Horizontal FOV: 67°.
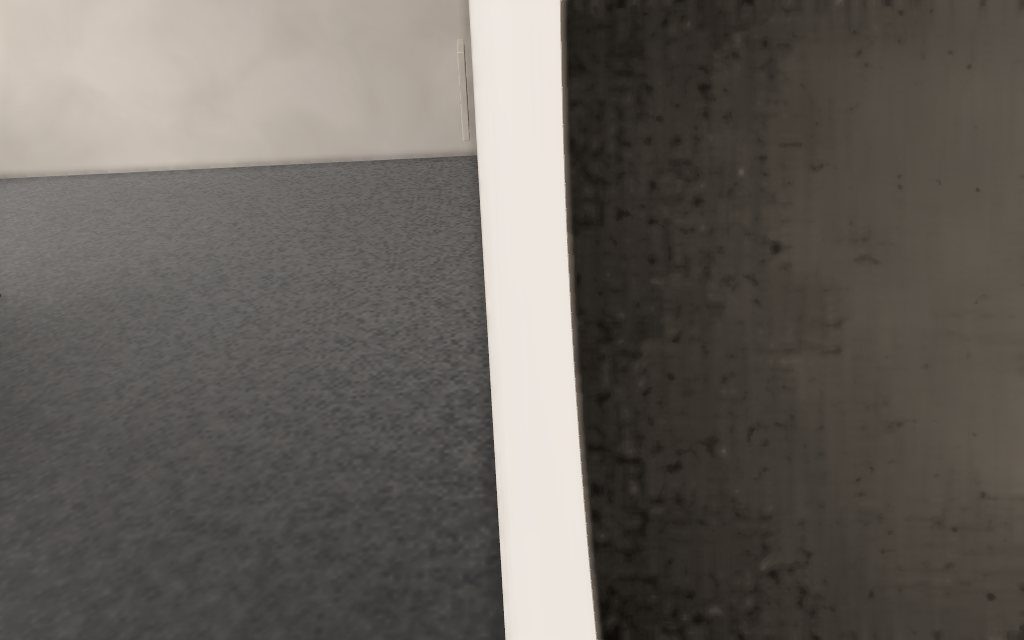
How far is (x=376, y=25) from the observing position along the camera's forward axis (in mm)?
2964

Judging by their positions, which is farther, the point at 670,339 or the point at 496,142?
the point at 670,339

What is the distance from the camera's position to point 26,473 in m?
1.562

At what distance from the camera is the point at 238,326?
6.736 feet

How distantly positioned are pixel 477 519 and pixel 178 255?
61.37 inches

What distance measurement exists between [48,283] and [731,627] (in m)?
2.481

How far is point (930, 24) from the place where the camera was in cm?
17.1

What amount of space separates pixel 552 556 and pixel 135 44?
11.230ft

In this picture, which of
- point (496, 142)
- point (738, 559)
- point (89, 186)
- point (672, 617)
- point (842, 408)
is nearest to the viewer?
point (496, 142)

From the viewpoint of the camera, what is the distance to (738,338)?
31.4cm

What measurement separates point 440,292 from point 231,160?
151.0cm

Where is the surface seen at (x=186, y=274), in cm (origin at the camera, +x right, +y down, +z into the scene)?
(-98.7, -13.8, 233.8)

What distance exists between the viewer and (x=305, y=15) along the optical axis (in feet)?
9.620

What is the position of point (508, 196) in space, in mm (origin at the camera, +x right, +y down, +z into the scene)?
(0, -9, 58)

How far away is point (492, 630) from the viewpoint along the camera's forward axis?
1202mm

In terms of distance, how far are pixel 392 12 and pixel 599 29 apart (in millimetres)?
2574

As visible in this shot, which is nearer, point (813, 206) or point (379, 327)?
point (813, 206)

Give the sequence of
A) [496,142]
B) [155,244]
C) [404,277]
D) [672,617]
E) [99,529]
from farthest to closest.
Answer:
[155,244] → [404,277] → [99,529] → [672,617] → [496,142]

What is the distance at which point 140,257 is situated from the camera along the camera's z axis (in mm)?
2456

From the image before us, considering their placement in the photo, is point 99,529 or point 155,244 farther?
point 155,244

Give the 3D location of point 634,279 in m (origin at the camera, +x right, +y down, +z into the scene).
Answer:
(0.083, -0.028, 0.524)

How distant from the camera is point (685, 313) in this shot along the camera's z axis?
0.395 m

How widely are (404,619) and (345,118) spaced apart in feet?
7.749
